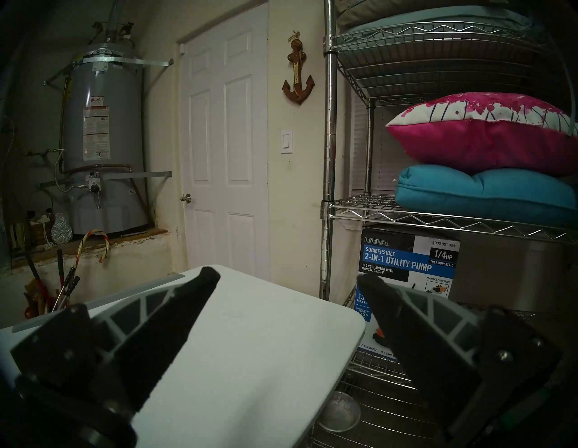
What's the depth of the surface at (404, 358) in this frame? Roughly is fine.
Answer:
7 centimeters
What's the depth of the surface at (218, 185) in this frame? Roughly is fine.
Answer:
141 centimeters
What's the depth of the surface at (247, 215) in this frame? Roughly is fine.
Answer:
132 centimeters
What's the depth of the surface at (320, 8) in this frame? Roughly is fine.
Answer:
86 centimeters
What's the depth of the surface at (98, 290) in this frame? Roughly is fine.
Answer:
126 centimeters
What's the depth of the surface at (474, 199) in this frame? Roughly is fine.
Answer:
32 centimeters
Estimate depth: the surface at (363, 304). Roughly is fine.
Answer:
52 centimeters
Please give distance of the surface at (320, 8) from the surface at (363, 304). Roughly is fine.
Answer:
125 centimeters
